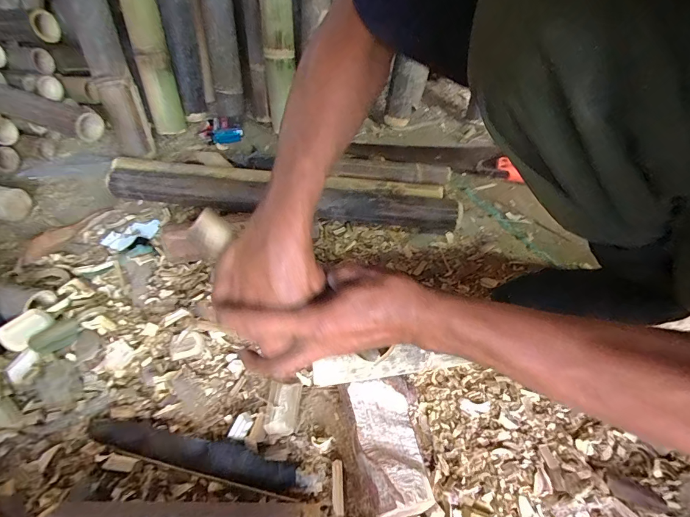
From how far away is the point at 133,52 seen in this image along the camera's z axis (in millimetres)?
735

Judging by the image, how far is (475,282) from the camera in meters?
0.60

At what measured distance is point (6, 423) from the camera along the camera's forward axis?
1.408 ft

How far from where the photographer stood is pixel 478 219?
690mm

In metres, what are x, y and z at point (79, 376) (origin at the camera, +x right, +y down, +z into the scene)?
(-0.348, 0.155, 0.468)

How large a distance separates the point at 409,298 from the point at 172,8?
0.79m

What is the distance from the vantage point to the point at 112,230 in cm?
66.0

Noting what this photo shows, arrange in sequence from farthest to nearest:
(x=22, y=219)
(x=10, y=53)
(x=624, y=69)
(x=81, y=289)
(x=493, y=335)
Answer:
(x=10, y=53)
(x=22, y=219)
(x=81, y=289)
(x=493, y=335)
(x=624, y=69)

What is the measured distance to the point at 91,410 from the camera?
446 mm

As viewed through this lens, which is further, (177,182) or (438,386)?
(177,182)

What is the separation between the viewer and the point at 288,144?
29.9 cm

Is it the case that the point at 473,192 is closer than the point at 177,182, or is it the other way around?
the point at 177,182

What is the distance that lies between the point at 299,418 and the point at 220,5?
86.1cm

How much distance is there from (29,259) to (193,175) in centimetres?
30.3

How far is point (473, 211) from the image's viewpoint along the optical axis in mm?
705

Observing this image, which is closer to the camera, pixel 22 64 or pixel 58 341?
pixel 58 341

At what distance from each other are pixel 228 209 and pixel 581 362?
2.002 ft

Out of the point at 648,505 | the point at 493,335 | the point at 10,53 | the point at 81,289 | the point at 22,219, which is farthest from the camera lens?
the point at 10,53

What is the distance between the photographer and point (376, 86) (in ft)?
1.08

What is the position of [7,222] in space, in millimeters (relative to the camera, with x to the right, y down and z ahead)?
(-619, -65, 654)

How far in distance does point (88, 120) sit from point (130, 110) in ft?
0.54

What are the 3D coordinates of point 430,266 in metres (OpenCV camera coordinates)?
(0.148, 0.013, 0.619)

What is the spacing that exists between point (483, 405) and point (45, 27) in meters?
1.01
